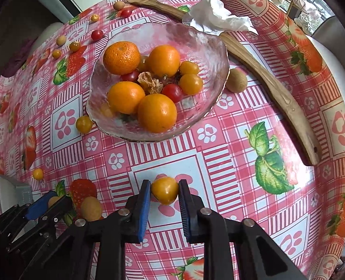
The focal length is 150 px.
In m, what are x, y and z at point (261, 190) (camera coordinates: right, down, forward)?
(0.093, 0.050, 0.123)

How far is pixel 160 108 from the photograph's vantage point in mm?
114

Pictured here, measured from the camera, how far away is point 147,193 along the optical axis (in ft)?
0.316

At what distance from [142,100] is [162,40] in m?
0.080

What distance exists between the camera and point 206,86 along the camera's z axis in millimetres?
136

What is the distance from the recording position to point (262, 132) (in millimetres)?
133

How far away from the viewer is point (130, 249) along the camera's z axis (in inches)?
5.02

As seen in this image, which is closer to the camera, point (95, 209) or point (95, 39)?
point (95, 209)

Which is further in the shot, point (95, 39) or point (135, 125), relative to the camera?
point (95, 39)

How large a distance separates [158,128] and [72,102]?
15.4 centimetres

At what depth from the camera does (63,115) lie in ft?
0.563

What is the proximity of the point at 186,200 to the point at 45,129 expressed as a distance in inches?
9.69

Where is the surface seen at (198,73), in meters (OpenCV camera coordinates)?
(0.027, -0.067, 0.136)

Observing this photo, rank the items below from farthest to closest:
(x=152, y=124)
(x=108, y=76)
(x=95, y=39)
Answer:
1. (x=95, y=39)
2. (x=108, y=76)
3. (x=152, y=124)

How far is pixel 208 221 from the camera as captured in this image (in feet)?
0.216

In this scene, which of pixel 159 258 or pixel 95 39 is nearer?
pixel 159 258

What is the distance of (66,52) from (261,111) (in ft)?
1.193

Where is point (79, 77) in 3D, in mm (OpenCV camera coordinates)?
(-145, -101, 180)

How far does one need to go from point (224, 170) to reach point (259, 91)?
101 mm

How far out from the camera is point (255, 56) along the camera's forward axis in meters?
0.150

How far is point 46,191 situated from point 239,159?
27.6cm

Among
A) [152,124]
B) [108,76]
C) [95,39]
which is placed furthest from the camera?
[95,39]

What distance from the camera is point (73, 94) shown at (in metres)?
0.176
